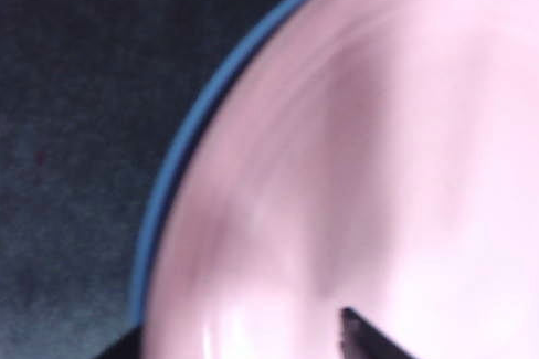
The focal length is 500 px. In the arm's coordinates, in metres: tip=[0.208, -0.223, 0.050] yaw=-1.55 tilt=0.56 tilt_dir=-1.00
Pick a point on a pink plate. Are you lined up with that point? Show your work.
Pink plate: at (389, 182)
Spot straight below the gripper: (257, 325)
Error right in the picture ≈ 0.029 m
Error up in the picture ≈ 0.035 m
Picture right, in the arm's axes = (cos(yaw), sin(yaw)) = (cos(-1.55), sin(-1.55)) = (0.021, -1.000)
Picture up, in the arm's axes = (-sin(yaw), cos(yaw)) = (1.000, 0.021)
Move = error right × picture right + error up × picture up = 0.029 × (0.021, -1.000) + 0.035 × (1.000, 0.021) = (0.036, -0.028) m
New position = tip + move = (0.208, -0.223) + (0.036, -0.028) = (0.244, -0.251) m
Distance to move = √(0.036² + (-0.028)²) = 0.046 m
Lined up (within 0.02 m)? 0.046 ≥ 0.02, so no
